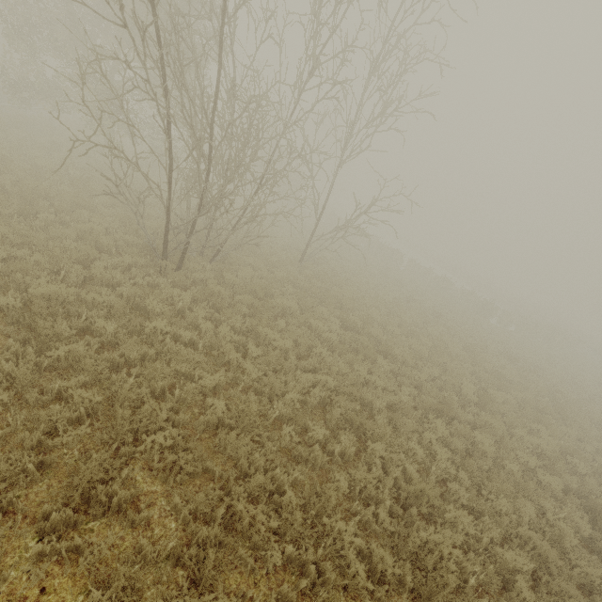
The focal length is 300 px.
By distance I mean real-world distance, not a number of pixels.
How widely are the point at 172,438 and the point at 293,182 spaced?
30219mm

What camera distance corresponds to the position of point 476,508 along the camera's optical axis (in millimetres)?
6281

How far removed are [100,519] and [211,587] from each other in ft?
5.35

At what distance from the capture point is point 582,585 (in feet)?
20.0

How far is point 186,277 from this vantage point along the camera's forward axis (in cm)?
1001

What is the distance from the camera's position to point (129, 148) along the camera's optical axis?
25062 millimetres

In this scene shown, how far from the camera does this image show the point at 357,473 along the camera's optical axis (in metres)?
5.35

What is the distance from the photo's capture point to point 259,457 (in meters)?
5.49

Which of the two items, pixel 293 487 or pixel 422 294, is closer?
pixel 293 487

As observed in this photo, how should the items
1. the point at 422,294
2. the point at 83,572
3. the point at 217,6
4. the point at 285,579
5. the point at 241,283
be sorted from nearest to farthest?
the point at 83,572, the point at 285,579, the point at 241,283, the point at 217,6, the point at 422,294

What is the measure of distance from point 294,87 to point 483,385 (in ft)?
42.5

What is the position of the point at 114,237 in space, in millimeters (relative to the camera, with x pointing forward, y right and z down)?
(10055, -6237, -2121)

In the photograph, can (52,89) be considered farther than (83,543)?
Yes

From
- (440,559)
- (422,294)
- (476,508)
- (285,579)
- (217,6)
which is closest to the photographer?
(285,579)

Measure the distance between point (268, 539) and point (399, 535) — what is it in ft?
8.15

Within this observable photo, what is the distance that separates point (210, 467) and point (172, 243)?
9106 mm

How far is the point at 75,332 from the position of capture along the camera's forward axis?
5848 millimetres

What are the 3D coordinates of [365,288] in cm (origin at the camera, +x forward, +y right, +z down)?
(1783, 382, -75)

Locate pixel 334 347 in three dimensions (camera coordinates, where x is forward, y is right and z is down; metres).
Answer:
(9.55, 1.06, 1.48)

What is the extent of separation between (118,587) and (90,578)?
0.54 m

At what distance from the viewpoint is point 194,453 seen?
180 inches

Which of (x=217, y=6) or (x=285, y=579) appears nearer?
(x=285, y=579)
